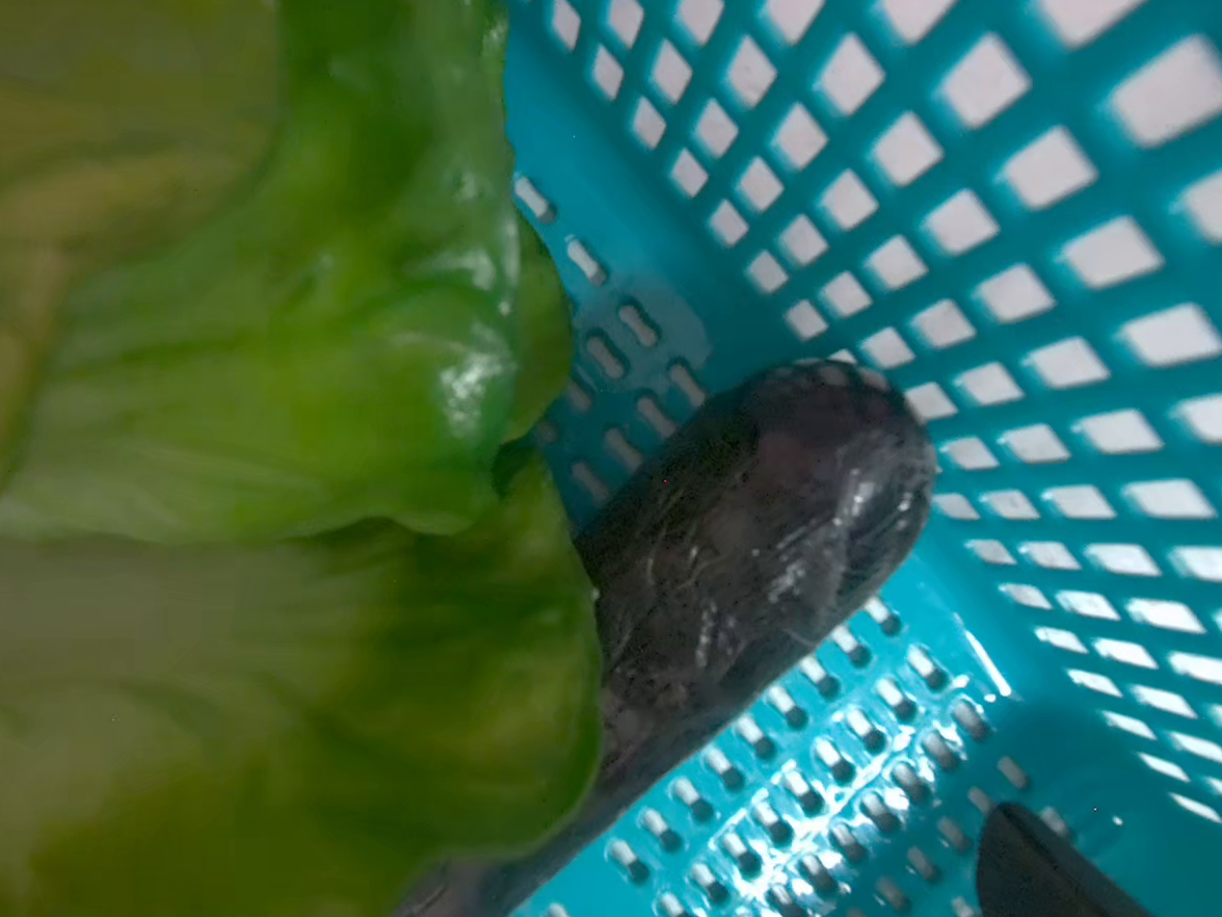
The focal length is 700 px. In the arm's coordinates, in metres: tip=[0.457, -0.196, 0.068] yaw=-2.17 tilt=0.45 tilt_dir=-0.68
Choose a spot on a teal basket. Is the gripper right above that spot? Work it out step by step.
Teal basket: at (1143, 136)
Going straight down, the gripper lands at: (630, 798)
Error right in the image ~ 0.043 m
Error up in the image ~ 0.077 m
Image right, in the arm's axes = (cos(yaw), sin(yaw)) = (cos(-2.17), sin(-2.17)) = (-0.564, -0.826)
Image up, in the arm's axes = (-sin(yaw), cos(yaw)) = (0.826, -0.564)
Move = error right * image right + error up * image up = 0.043 * (-0.564, -0.826) + 0.077 * (0.826, -0.564) = (0.039, -0.079) m
Goal = tip + move = (0.457, -0.196) + (0.039, -0.079) = (0.496, -0.275) m
Distance to move = sqrt(0.039**2 + (-0.079)**2) = 0.088 m
Lined up (within 0.02 m)? 0.088 >= 0.02, so no
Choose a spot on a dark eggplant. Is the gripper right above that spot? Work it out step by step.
Dark eggplant: at (762, 526)
Going straight down, the gripper lands at: (630, 798)
Error right in the image ~ 0.018 m
Error up in the image ~ 0.040 m
Image right, in the arm's axes = (cos(yaw), sin(yaw)) = (cos(-2.17), sin(-2.17)) = (-0.564, -0.826)
Image up, in the arm's axes = (-sin(yaw), cos(yaw)) = (0.826, -0.564)
Move = error right * image right + error up * image up = 0.018 * (-0.564, -0.826) + 0.040 * (0.826, -0.564) = (0.023, -0.037) m
Goal = tip + move = (0.457, -0.196) + (0.023, -0.037) = (0.480, -0.233) m
Distance to move = sqrt(0.023**2 + (-0.037)**2) = 0.044 m
Lined up (within 0.02 m)? 0.044 >= 0.02, so no
